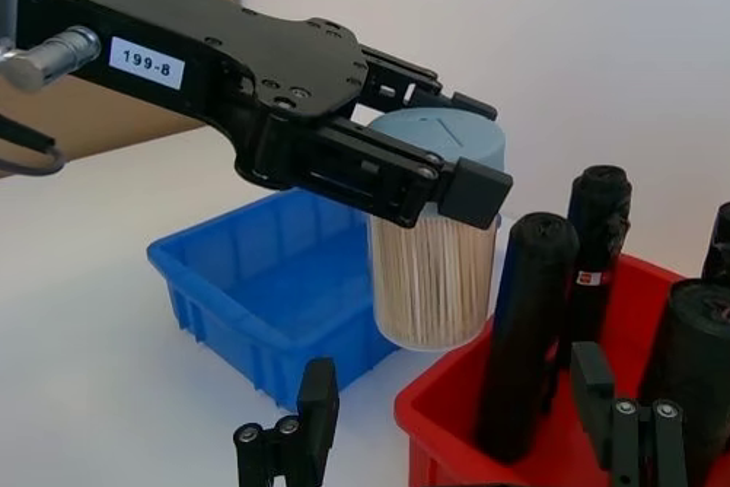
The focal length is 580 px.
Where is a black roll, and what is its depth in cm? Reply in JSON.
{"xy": [541, 242], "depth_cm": 29.3}
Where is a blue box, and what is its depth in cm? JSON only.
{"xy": [270, 279], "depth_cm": 52.1}
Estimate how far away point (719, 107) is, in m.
0.470
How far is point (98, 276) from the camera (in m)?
0.509
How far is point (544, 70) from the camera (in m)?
0.563
